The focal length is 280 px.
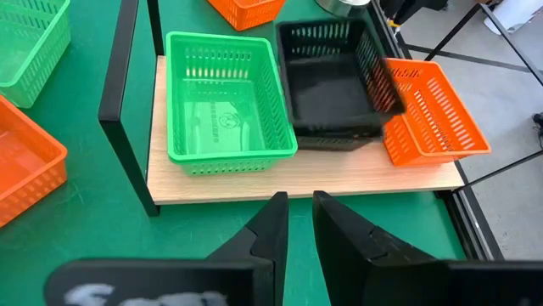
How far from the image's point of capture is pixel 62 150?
0.813 ft

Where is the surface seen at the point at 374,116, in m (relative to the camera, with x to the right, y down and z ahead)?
(0.103, -0.040, 0.277)

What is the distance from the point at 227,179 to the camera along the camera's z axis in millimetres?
290

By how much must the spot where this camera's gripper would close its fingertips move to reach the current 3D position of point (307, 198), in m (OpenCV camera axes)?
(0.035, 0.036, 0.245)

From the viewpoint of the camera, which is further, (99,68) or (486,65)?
(486,65)

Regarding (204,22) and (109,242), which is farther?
(204,22)

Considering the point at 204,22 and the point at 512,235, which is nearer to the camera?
the point at 204,22

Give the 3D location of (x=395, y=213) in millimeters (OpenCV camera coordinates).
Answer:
(169, 79, 376)

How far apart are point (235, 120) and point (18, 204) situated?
0.22 metres

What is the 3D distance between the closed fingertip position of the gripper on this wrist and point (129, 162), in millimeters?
134

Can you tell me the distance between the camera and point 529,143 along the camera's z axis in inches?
73.75

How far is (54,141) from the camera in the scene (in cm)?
24.9

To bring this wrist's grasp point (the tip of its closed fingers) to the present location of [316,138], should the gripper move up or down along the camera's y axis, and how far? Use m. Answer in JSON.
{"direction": "up", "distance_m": 0.038}

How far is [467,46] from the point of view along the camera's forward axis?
2.34m

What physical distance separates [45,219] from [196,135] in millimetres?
168

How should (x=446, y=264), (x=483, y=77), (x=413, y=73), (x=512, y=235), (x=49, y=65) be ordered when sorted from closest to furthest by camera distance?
(x=446, y=264) → (x=49, y=65) → (x=413, y=73) → (x=512, y=235) → (x=483, y=77)

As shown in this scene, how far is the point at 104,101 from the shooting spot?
15.0 cm

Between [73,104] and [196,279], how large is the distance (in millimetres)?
387

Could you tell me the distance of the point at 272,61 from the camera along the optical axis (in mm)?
298

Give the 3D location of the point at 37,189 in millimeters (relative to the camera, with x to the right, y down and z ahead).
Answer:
(-218, 31, 253)

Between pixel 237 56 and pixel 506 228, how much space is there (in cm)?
178.9

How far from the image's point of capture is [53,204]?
27.7 centimetres

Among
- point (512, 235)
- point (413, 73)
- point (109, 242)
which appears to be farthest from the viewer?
point (512, 235)

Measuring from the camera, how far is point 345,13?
0.57 meters

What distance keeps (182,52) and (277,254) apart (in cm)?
29.4

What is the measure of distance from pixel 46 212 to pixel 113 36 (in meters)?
0.27

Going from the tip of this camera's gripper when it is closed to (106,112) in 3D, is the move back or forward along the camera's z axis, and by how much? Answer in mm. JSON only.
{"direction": "forward", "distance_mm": 38}
